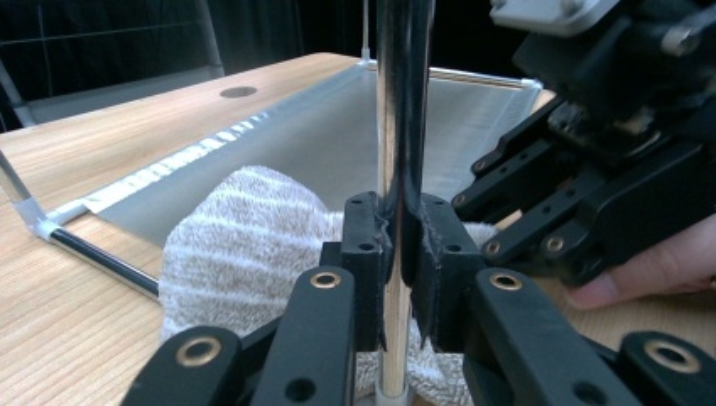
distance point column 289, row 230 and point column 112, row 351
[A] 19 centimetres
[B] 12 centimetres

B

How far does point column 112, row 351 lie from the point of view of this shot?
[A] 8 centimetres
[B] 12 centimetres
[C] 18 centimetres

C

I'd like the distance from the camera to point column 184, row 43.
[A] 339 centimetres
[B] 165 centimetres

B

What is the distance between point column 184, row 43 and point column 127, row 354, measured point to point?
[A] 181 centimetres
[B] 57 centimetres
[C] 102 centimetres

A

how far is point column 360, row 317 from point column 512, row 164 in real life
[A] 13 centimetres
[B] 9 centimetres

A

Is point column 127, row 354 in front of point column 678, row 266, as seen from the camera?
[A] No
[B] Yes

A

